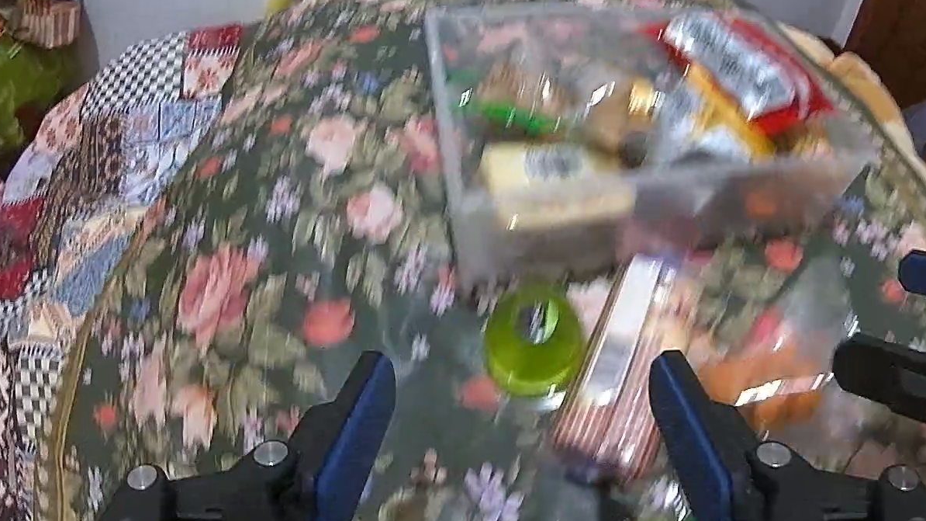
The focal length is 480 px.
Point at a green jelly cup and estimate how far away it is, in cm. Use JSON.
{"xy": [533, 341], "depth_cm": 19.3}
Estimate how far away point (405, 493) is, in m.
0.180
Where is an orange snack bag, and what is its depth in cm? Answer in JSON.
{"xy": [764, 387], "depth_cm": 16.2}
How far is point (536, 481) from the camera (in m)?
0.183
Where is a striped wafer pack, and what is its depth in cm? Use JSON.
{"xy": [620, 380], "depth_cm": 18.9}
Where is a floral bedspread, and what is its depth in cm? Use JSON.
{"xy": [252, 279], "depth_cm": 22.9}
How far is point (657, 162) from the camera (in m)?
0.240
